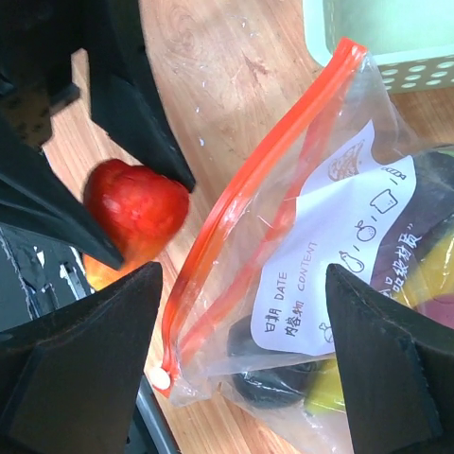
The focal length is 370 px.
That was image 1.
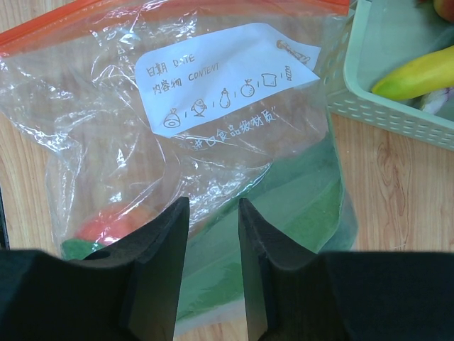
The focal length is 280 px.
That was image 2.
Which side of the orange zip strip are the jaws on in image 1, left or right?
left
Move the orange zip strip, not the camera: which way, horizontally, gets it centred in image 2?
right
